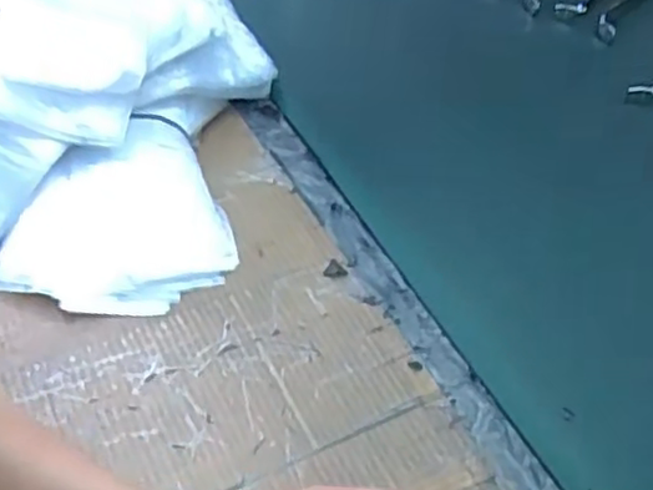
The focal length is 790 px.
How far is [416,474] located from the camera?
50.3 cm

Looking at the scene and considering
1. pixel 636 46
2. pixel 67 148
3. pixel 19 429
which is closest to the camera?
pixel 19 429

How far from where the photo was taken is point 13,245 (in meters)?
0.600

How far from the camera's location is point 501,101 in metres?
0.920

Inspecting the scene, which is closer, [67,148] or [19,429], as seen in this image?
[19,429]

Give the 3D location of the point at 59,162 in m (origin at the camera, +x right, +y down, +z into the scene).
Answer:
(-0.213, -0.064, 0.631)

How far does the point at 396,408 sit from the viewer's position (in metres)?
0.540

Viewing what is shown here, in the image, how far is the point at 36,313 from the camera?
1.906 feet

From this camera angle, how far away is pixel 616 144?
0.769 metres

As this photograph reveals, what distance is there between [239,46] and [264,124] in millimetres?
73

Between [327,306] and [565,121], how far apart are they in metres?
0.371

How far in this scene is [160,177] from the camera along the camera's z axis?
0.647 metres

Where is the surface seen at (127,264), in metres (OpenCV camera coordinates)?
(-0.153, 0.017, 0.602)

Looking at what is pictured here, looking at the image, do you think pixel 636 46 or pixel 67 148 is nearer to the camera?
pixel 67 148

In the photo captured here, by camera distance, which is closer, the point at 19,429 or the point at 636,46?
the point at 19,429

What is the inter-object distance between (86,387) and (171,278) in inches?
4.22

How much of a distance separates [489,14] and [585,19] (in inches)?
4.33

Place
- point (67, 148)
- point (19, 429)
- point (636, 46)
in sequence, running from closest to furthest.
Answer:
point (19, 429) < point (67, 148) < point (636, 46)

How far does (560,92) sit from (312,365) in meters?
0.466

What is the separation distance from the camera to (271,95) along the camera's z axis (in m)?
0.773

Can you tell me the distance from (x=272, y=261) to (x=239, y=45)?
232mm

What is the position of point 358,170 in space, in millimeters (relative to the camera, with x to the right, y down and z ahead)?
(36, -85, 939)

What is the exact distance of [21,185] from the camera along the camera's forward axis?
60.9 centimetres
